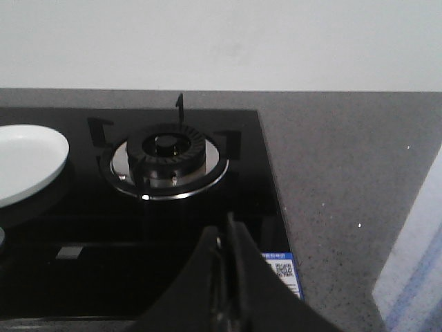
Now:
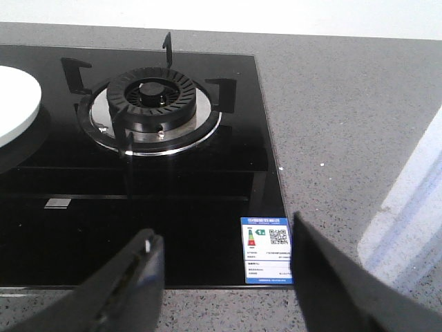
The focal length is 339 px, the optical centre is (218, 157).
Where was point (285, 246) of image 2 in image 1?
[291, 278]
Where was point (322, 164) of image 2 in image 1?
[323, 204]
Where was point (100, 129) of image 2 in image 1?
[120, 177]
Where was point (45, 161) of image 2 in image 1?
[71, 206]
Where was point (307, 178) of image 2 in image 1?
[310, 216]
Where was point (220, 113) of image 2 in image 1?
[227, 160]
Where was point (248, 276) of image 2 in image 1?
hidden
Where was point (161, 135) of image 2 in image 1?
[175, 180]
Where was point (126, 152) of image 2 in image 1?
[143, 197]
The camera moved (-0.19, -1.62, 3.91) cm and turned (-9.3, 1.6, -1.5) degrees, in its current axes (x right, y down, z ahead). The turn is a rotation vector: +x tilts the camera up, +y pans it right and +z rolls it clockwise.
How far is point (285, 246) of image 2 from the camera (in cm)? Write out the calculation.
In image 1: (291, 278)
Lens distortion: small
Without the rotation = (291, 278) rotated by (9.3, -1.6, 1.5) degrees = (276, 220)
Shift in y = 220 - 246 = -26 px
Pixels from centre = 220 - 157 = 63 px
Depth = (focal length * move down - pixels from centre * move ahead) / shift = (339 * (-1.62) - 63 * 3.91) / (-26) = (-549.18 - 246.33) / (-26) = -795.51 / (-26) = 30.6 cm
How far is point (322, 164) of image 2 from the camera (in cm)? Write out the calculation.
In image 1: (323, 204)
Lens distortion: small
Without the rotation = (323, 204) rotated by (9.3, -1.6, 1.5) degrees = (311, 151)
Shift in y = 151 - 164 = -13 px
Pixels from centre = 151 - 157 = -6 px
Depth = (focal length * move down - pixels from centre * move ahead) / shift = (339 * (-1.62) - (-6) * 3.91) / (-13) = (-549.18 - (-23.46)) / (-13) = -525.72 / (-13) = 40.4 cm
